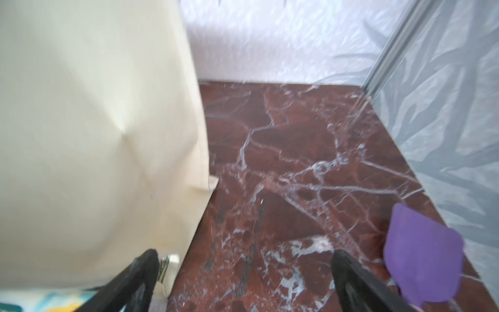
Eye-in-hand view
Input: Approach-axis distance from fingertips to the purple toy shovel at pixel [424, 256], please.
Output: 70 mm
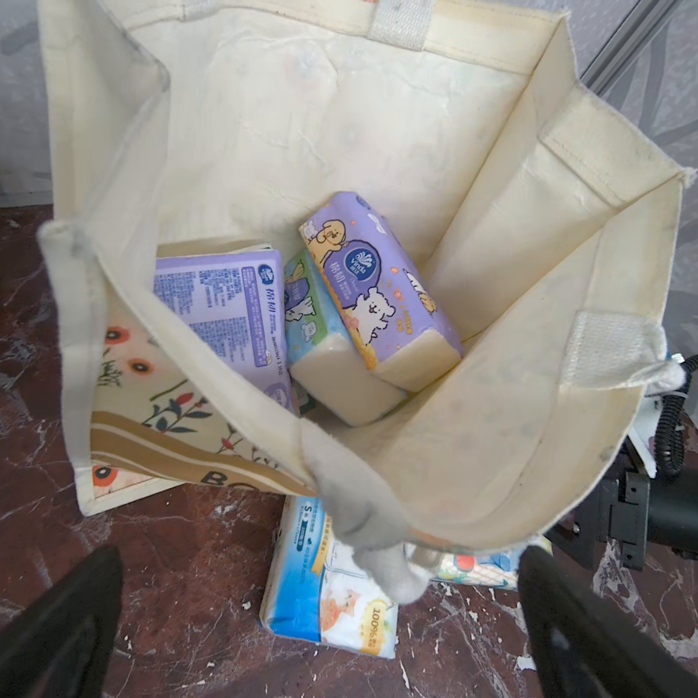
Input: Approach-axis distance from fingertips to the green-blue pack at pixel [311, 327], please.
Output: 205 mm
